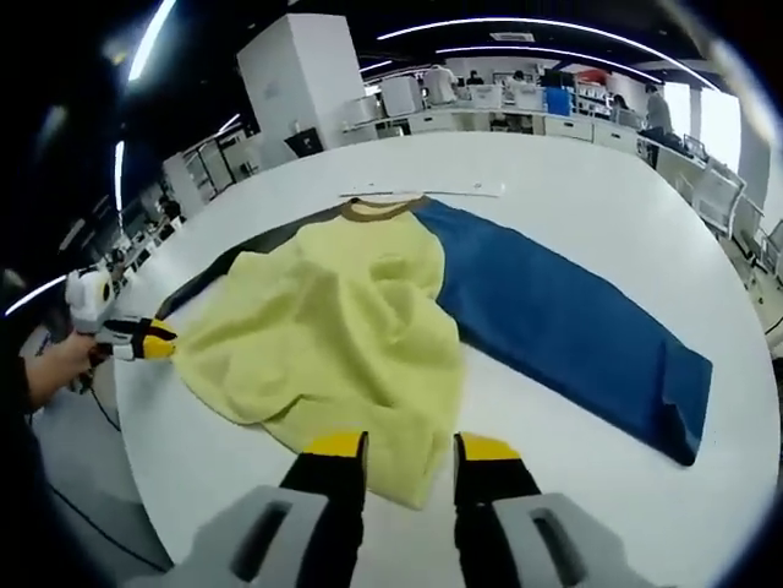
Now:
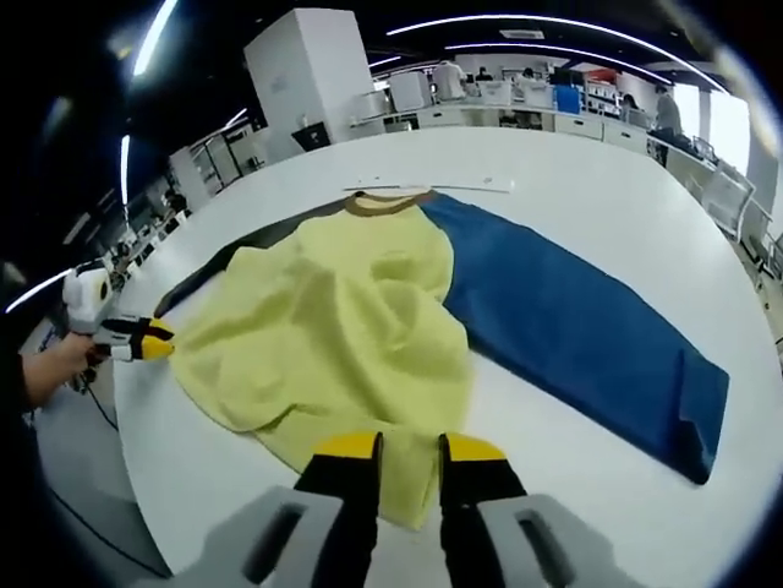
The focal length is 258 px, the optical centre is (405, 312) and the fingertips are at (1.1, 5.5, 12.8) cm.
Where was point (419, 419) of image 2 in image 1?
[417, 403]
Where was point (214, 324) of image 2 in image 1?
[218, 325]
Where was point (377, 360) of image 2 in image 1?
[378, 353]
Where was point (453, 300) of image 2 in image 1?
[445, 297]
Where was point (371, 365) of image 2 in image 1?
[373, 357]
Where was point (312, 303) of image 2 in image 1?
[316, 303]
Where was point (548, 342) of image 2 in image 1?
[534, 334]
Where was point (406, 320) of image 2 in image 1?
[404, 316]
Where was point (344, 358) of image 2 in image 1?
[348, 353]
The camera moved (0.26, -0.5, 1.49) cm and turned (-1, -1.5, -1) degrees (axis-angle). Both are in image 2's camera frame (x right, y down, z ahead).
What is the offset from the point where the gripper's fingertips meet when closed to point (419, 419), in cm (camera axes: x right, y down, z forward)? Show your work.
Same point in image 1: (417, 403)
Lens distortion: small
With the camera's turn undone = (417, 403) rotated by (1, 1.5, 1) degrees = (422, 398)
Disparity in y = 398 - 419 = -21 px
Pixels from centre = 398 - 312 = 86 px
Depth = (focal length * move down - pixels from centre * move ahead) / disparity = (258 * (-0.5) - 86 * 1.49) / (-21) = (-129 - 128.14) / (-21) = -257.14 / (-21) = 12.2 cm
Right of the camera ≈ 0.7 cm
Down from the camera ≈ 5.4 cm
From the fingertips = (right, down, depth) - fingertips = (0.7, 5.4, 12.2) - (1.1, 5.5, 12.8) = (-0.4, -0.1, -0.6) cm
Would closing now pinch that exact spot? yes
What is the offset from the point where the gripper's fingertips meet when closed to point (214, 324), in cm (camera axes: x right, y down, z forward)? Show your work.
Same point in image 1: (218, 325)
Lens distortion: too large to triangulate
Depth ≈ 22.5 cm
Right of the camera ≈ -20.8 cm
Down from the camera ≈ 1.2 cm
From the fingertips = (right, down, depth) - fingertips = (-20.8, 1.2, 22.5) - (1.1, 5.5, 12.8) = (-21.9, -4.3, 9.7) cm
Would closing now pinch that exact spot? no
